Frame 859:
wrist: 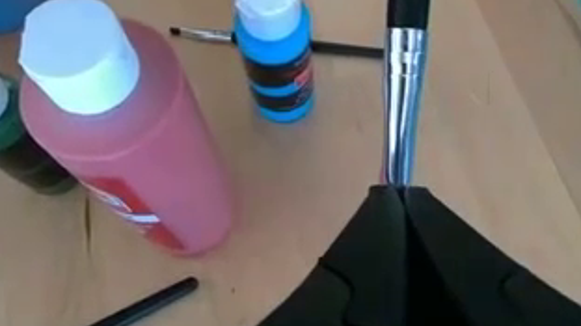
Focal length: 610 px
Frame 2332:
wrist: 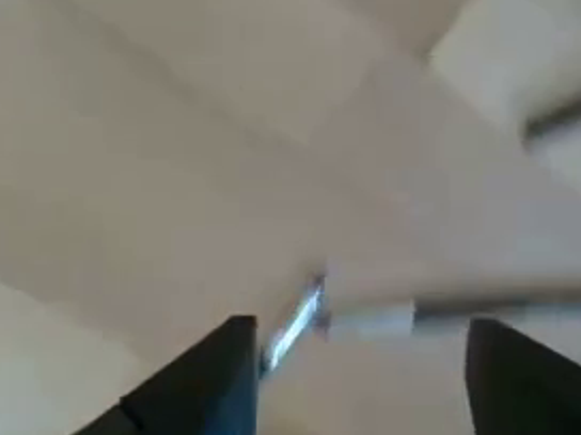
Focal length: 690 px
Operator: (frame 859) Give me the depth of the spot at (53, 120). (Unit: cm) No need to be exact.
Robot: Looks like 18 cm.
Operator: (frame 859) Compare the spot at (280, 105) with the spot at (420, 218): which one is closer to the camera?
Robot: It looks like the spot at (420, 218) is nearer.
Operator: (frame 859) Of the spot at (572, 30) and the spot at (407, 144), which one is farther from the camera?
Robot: The spot at (572, 30), I'd say.
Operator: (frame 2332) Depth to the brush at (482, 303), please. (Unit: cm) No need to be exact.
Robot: It's roughly 26 cm from the lens.
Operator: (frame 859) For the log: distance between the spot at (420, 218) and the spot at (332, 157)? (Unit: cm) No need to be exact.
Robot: Around 23 cm.
